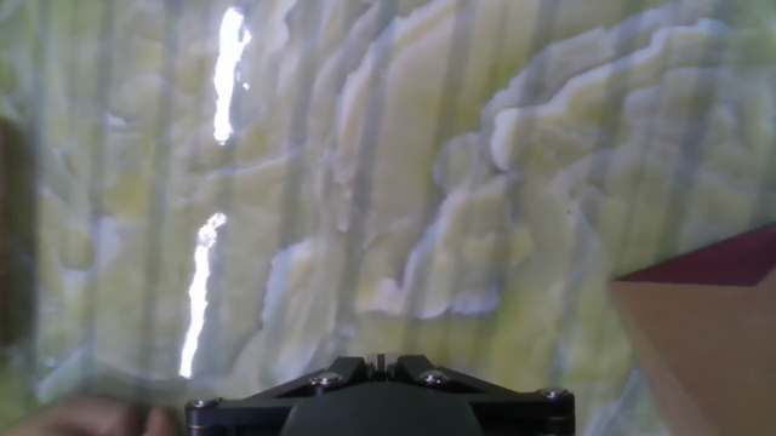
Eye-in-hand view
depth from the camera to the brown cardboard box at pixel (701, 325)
Approx. 210mm
